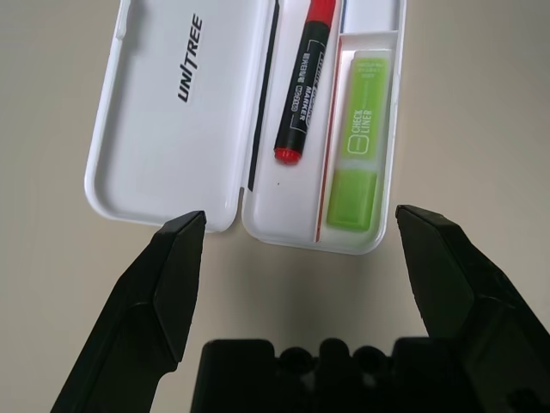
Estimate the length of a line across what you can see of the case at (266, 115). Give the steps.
True span ≈ 16.0 cm
Opposite edges: (100, 100), (394, 128)
Apparent span = √((394 - 100)² + (128 - 100)²) = 295 px
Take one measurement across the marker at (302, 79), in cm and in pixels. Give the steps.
True span ≈ 1.7 cm
Opposite edges: (292, 77), (317, 83)
Apparent span = √((317 - 292)² + (83 - 77)²) = 26 px
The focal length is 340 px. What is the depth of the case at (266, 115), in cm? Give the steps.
Distance = focal length × true span / apparent span = 340 × 16.0 / 295 = 18.4 cm
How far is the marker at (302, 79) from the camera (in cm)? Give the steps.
Distance = focal length × true span / apparent span = 340 × 1.7 / 26 = 22.2 cm
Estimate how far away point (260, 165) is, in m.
0.217
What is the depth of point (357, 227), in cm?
19.0
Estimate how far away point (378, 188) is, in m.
0.197
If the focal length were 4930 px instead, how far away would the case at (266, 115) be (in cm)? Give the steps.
Distance = focal length × true span / apparent span = 4930 × 16.0 / 295 = 267.4 cm
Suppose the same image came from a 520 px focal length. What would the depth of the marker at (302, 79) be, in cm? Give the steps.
Distance = focal length × true span / apparent span = 520 × 1.7 / 26 = 34.0 cm
